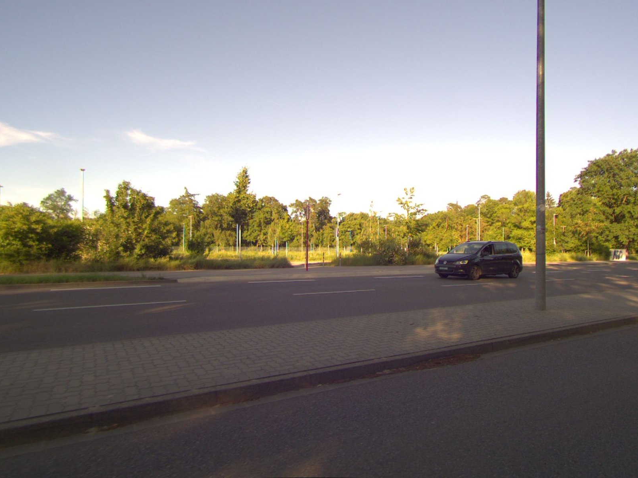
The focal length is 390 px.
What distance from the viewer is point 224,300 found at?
8833mm

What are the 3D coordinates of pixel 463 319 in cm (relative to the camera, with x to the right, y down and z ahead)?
(245, 132, 669)

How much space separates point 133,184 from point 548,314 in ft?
66.9

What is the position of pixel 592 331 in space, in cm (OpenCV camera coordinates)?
(454, 148, 657)

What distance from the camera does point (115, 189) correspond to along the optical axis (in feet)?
71.4

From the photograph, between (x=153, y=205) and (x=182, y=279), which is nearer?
(x=182, y=279)

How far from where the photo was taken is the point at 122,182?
21.4 m

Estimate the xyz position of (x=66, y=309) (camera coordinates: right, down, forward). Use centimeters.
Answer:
(-481, 129, 743)

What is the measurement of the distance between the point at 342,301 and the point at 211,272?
23.2 ft

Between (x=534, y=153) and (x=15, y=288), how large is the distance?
13.0 meters

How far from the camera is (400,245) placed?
35.5m

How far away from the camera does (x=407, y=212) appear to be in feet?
109

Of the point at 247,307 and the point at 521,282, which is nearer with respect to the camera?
the point at 247,307

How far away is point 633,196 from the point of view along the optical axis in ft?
229

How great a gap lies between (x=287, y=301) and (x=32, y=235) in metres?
15.4

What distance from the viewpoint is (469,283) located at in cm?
1326

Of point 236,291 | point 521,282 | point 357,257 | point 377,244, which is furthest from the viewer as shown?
point 377,244

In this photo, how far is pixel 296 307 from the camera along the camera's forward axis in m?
8.28

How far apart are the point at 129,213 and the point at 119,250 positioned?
2.06 metres

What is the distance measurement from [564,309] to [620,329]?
3.55ft

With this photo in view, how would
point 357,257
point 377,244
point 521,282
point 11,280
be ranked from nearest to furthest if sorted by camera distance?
1. point 11,280
2. point 521,282
3. point 357,257
4. point 377,244

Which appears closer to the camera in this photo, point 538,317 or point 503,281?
point 538,317

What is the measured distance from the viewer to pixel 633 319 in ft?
25.1
